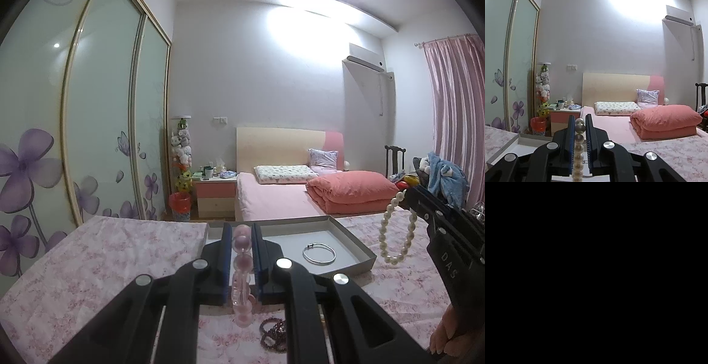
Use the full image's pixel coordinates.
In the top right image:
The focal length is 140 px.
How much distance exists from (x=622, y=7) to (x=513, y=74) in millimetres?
2224

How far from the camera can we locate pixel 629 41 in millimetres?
2316

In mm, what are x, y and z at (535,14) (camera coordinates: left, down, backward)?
(1074, -1384, -2057)

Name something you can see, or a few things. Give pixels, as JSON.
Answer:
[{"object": "white pearl bracelet", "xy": [578, 162]}]

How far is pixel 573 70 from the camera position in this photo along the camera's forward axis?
2.302 m

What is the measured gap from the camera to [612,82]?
2.281 m

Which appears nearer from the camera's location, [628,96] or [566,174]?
[566,174]

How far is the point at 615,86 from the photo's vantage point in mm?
2283

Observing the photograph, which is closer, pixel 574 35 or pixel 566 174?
pixel 566 174

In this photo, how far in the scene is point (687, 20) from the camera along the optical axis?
2.184 meters

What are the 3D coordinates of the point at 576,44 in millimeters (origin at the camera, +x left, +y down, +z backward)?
(328, -801, -2272)

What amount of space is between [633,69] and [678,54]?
3.607ft

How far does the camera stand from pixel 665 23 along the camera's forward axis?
232.7cm

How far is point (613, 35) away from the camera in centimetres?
229.4

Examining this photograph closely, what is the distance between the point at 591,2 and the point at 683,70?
226.4 centimetres

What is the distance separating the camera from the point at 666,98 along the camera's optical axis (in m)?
2.366

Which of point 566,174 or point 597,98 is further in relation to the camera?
point 597,98

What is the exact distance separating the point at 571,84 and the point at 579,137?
224.4 cm
